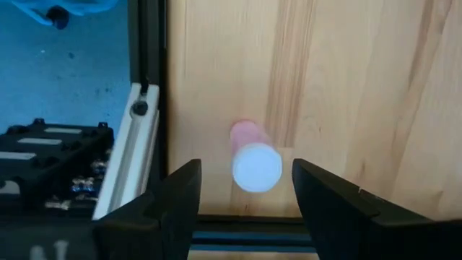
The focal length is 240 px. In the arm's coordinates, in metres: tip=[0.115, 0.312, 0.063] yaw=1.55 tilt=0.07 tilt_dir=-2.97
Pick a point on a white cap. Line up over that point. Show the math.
White cap: at (254, 162)
Spot straight below the gripper: (251, 165)
Gap right in the picture ≈ 0.002 m
Gap up in the picture ≈ 0.001 m
Picture right, in the arm's axes = (cos(yaw), sin(yaw)) = (cos(1.55), sin(1.55)) = (0.021, 1.000)
Picture up, in the arm's axes = (-sin(yaw), cos(yaw)) = (-1.000, 0.021)
Move = gap right × picture right + gap up × picture up = 0.002 × (0.021, 1.000) + 0.001 × (-1.000, 0.021) = (-0.001, 0.002) m
Goal = tip + move = (0.115, 0.312) + (-0.001, 0.002) = (0.114, 0.314) m
Length of the move = √((-0.001)² + 0.002²) = 0.002 m
Lined up to begin with (within 0.02 m)? 0.002 < 0.02, so yes
